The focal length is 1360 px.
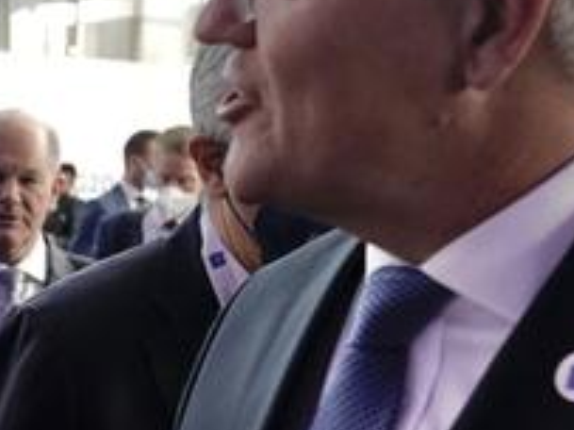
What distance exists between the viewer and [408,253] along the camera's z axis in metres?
1.42

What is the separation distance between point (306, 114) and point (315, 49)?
0.06m

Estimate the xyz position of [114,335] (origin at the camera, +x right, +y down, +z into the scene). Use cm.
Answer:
(-30, 21, 239)

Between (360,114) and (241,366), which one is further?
(241,366)

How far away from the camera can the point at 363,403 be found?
4.54ft

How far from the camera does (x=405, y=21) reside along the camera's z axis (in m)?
1.32

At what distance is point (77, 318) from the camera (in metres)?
2.39

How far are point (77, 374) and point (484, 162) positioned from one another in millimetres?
1193

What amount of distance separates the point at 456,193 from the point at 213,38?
1.01 feet

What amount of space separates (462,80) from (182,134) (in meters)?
7.09

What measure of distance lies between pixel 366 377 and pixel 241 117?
299 millimetres

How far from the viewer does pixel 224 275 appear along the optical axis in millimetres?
2535

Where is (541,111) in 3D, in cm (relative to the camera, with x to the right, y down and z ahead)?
(24, -10, 134)

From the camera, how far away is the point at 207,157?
8.43 ft

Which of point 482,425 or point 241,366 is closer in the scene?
point 482,425

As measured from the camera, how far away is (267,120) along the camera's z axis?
141cm

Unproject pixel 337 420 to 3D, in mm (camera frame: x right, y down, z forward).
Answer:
(50, 207, 1392)

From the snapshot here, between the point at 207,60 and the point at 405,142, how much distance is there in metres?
1.18

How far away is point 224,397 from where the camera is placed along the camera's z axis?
5.17 ft

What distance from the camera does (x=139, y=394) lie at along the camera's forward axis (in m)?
2.37
